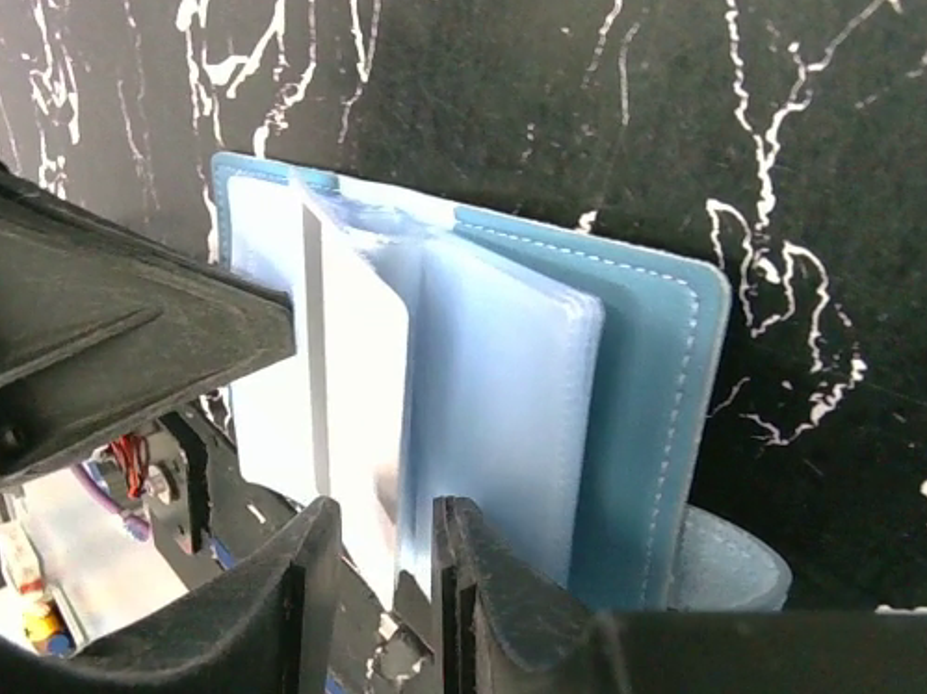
Lateral offset direction of the wallet relative to the TCP: left or right?
Answer:
Right
